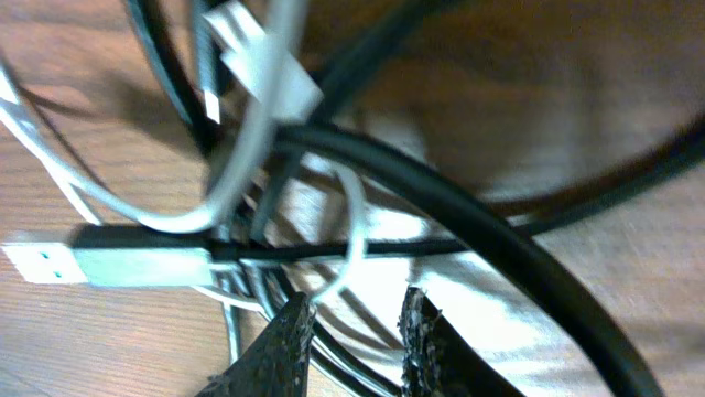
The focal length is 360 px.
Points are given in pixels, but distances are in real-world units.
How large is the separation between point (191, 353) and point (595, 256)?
16.0cm

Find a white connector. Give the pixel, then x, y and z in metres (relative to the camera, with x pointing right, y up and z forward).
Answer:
[259, 60], at (-0.018, 0.028, 0.073)

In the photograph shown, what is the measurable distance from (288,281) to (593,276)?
0.271 ft

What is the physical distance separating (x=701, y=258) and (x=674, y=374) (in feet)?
0.143

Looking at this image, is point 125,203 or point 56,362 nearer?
point 125,203

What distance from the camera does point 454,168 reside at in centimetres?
7.9

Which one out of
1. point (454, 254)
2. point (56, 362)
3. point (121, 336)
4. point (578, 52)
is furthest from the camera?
point (56, 362)

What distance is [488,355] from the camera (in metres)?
0.112

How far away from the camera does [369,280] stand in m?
0.106

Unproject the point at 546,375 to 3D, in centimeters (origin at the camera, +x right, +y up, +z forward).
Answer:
(6.2, -5.6, 11.1)

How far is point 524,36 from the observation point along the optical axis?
6.2 cm

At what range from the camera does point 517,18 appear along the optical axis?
0.199 feet

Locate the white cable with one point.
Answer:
(355, 225)

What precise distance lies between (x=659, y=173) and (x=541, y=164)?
0.071 feet

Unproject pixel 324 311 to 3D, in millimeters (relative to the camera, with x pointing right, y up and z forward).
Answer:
(-8, -38, 119)

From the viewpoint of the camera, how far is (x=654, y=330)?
0.302 ft

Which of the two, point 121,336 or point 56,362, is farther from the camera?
point 56,362

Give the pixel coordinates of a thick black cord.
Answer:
(496, 236)

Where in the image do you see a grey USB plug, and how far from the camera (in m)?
(122,265), 0.101 m

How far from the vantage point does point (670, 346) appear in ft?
0.308

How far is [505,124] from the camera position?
71 millimetres
